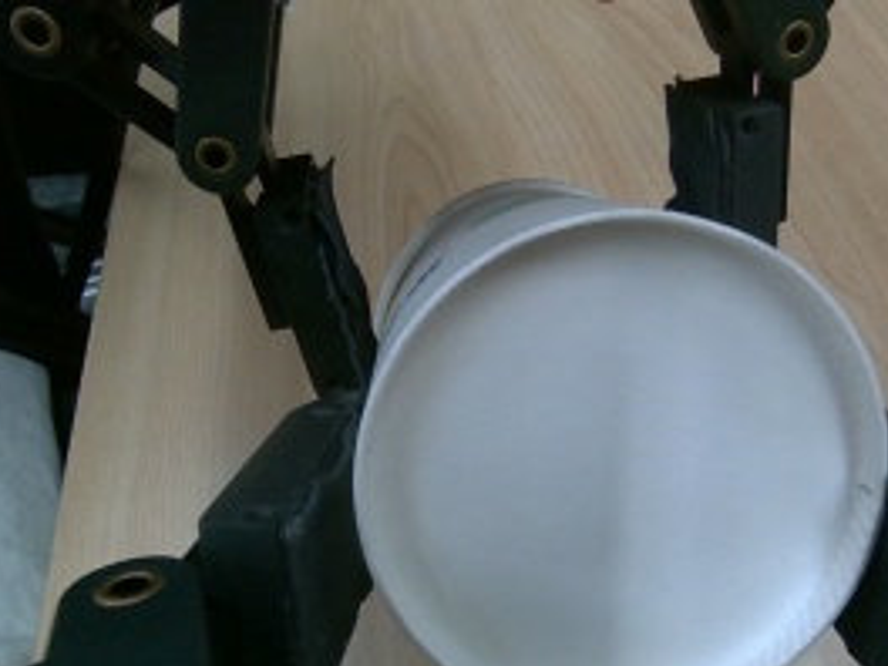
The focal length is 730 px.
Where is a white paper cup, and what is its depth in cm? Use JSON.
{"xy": [620, 445], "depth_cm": 7.4}
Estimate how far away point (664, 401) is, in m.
0.074
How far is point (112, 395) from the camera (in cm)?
24.9
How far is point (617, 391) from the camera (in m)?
0.073
